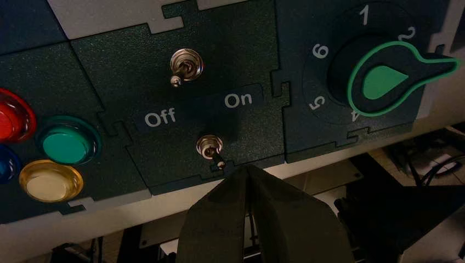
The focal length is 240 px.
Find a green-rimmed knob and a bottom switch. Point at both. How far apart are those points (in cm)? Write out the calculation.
Green-rimmed knob: pixel (383, 79), depth ≈ 12.5 cm
Bottom switch: pixel (210, 147), depth ≈ 14.9 cm
Difference across the image ≈ 10.1 cm
Depth difference = 14.9 - 12.5 = 2.4 cm
Total distance = sqrt(difference across the image^2 + depth difference^2) = sqrt(10.1^2 + 2.4^2) = 10.4 cm
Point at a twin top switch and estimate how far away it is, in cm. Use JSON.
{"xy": [186, 64], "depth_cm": 11.8}
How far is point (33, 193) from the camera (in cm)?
14.0
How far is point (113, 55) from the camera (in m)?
0.12
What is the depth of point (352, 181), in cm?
44.8
